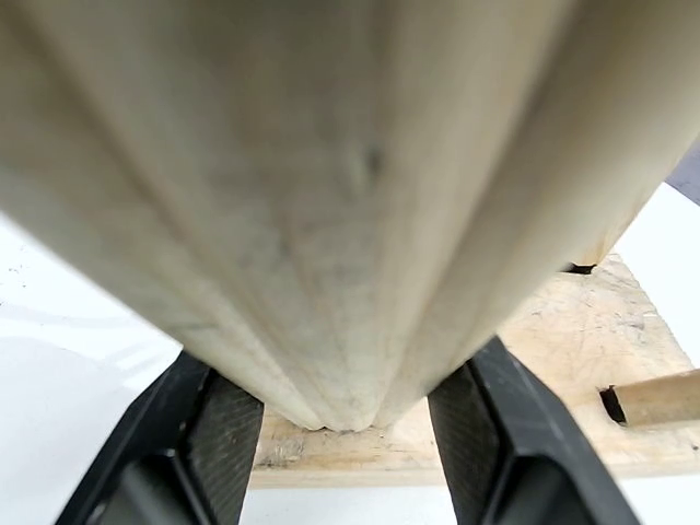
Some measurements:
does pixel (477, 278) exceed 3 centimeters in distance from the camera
Yes.
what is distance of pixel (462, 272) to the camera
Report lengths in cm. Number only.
5.1
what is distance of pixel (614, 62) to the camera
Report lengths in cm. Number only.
3.2
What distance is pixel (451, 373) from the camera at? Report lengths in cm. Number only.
6.8
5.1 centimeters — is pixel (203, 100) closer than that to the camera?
Yes.
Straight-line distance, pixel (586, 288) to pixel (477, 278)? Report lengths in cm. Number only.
16.7
